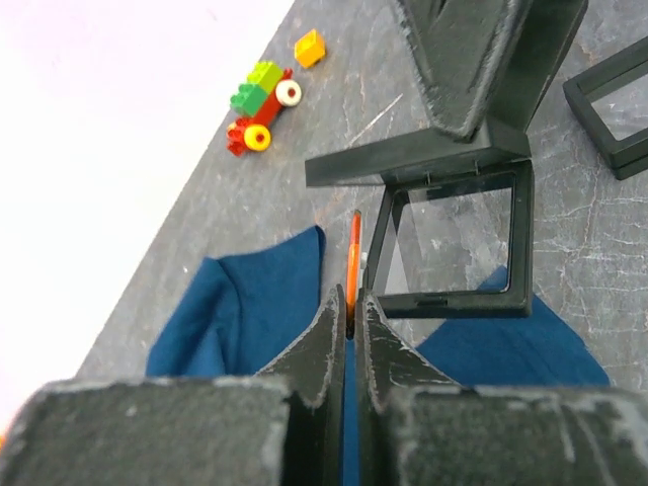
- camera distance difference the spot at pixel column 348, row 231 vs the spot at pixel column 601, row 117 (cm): 9.7
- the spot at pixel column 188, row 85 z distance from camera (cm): 62.6
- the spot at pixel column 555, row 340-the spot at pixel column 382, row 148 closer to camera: spot at pixel column 382, row 148
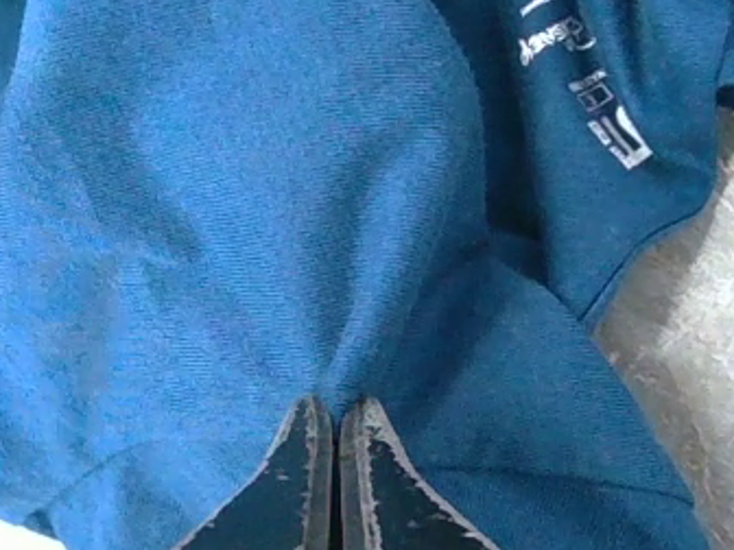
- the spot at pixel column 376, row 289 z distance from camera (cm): 14.6
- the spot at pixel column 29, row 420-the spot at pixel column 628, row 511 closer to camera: spot at pixel column 628, row 511
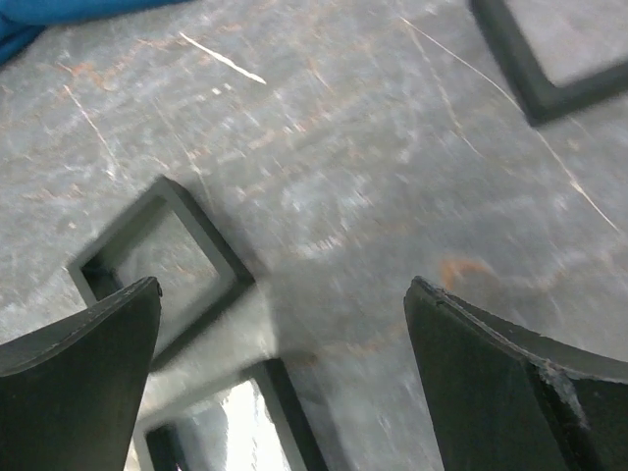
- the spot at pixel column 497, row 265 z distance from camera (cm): 17.0
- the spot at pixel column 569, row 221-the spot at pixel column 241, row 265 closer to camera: spot at pixel column 569, row 221
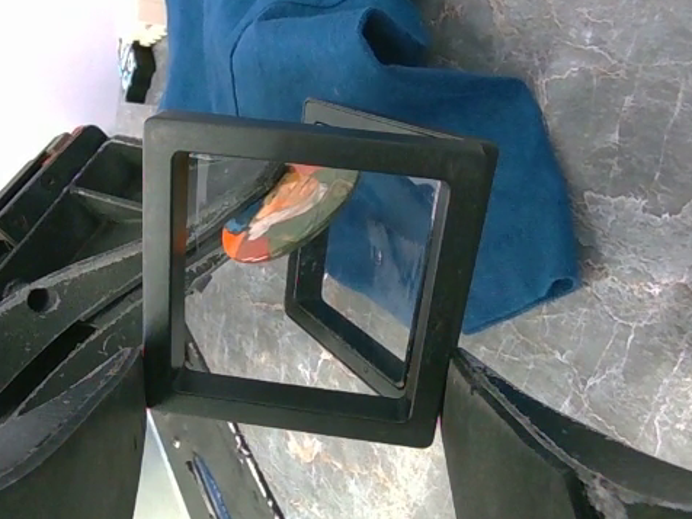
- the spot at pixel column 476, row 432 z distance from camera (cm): 9.3
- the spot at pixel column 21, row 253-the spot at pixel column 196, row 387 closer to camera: spot at pixel column 196, row 387
